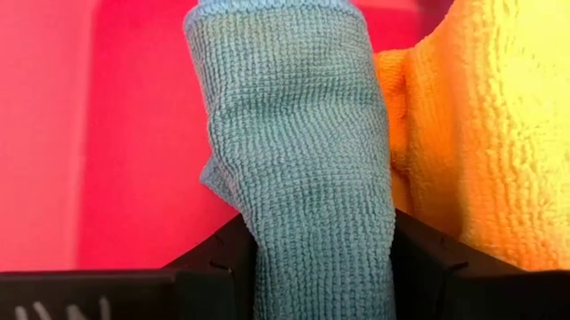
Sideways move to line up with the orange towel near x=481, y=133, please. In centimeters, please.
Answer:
right: 3.5cm
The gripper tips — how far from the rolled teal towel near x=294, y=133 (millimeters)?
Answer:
~42mm
